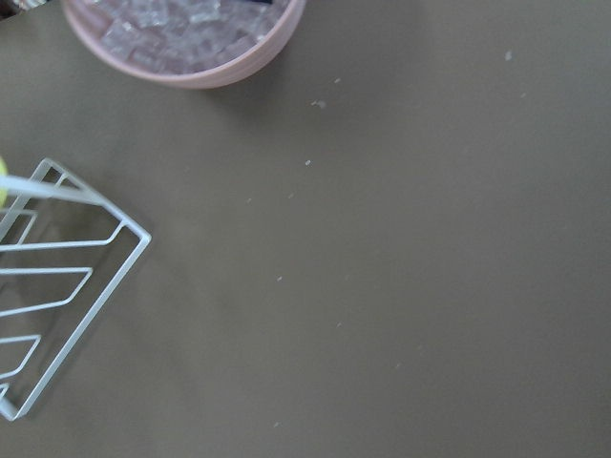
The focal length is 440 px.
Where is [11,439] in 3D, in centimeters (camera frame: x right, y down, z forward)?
(-27.1, 19.3, 40.6)

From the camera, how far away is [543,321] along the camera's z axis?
1.110ft

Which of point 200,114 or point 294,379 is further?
point 200,114

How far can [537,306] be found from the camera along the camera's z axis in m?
0.340

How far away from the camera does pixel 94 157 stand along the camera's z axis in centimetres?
40.9

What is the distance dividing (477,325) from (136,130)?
1.107 feet

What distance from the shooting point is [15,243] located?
426mm

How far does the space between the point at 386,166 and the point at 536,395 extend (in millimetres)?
210

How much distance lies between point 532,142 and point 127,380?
1.287 ft

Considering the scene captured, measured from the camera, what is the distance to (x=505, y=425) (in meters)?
0.337

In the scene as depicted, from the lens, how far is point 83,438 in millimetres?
394

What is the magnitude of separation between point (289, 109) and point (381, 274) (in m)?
0.160

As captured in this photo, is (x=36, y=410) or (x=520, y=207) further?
(x=36, y=410)

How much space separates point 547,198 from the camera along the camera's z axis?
0.342 meters

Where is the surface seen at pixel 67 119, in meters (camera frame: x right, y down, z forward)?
(-0.224, -0.105, 0.416)

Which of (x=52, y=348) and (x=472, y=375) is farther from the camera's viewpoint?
(x=52, y=348)

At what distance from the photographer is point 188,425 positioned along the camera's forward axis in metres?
0.378

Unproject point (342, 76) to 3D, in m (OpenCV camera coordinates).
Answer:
(0.031, -0.130, 0.374)

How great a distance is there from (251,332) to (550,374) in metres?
0.236

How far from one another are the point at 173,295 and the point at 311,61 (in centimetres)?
23.5

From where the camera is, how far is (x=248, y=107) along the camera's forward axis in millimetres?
386
